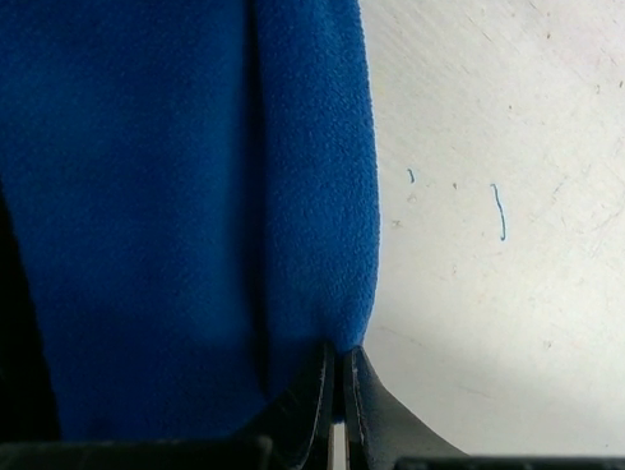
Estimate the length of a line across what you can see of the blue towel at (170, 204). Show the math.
Physical size ≈ 9.5 cm
Opposite edges: (11, 213), (376, 194)
Size in the image = √((376 - 11)² + (213 - 194)²) = 365 px
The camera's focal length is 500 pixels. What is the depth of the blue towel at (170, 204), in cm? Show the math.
Distance = focal length · physical size / size in the image = 500 · 9.5 / 365 = 13.0 cm
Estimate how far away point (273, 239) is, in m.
0.143
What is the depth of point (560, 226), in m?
0.216
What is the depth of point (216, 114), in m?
0.136
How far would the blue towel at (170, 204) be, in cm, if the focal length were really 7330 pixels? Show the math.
Distance = focal length · physical size / size in the image = 7330 · 9.5 / 365 = 190.8 cm
